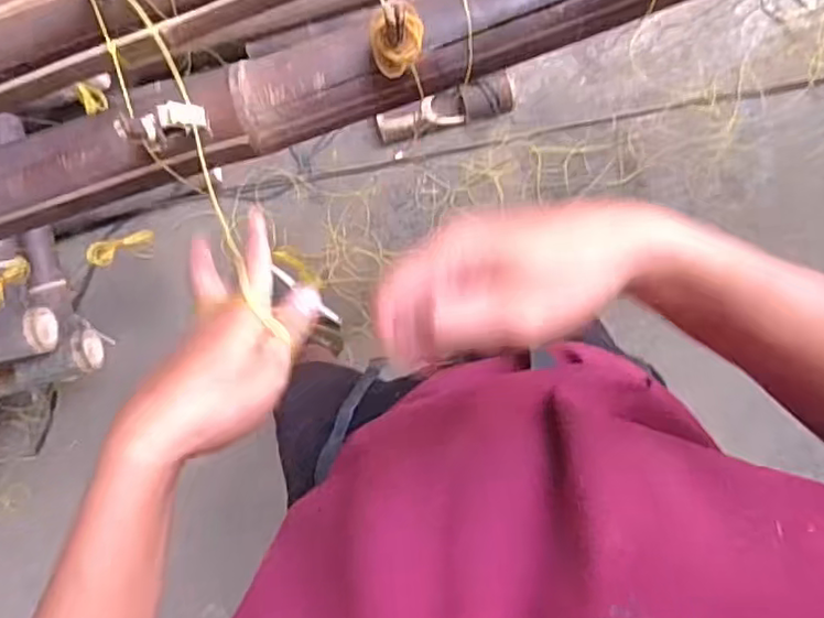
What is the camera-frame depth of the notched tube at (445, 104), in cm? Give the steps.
Opposite edges: (376, 135), (514, 89)
Real size parallel to the image plane ≈ 29.6 cm
Size in the image = √((514 − 376)² + (135 − 89)²) = 145 px
Focal length ≈ 690 px
Depth = focal length × real size ÷ size in the image = 690 × 29.6 ÷ 145 = 140.9 cm
